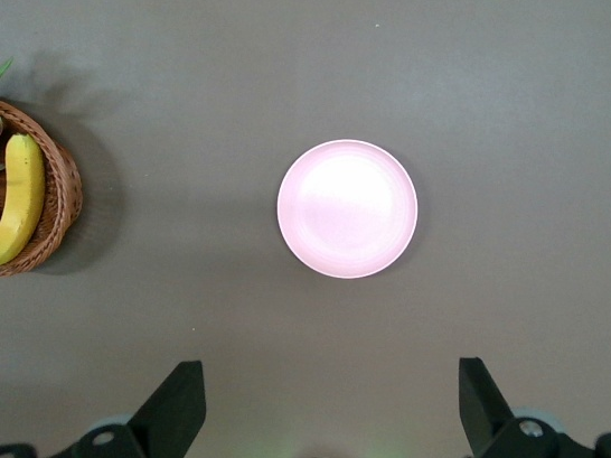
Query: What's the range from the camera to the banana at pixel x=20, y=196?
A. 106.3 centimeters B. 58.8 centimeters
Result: B
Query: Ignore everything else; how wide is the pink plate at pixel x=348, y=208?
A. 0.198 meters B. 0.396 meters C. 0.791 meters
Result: A
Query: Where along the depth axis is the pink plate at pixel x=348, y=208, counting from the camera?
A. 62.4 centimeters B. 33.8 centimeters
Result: A
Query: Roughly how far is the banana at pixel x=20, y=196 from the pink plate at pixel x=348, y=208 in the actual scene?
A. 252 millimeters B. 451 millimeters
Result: B
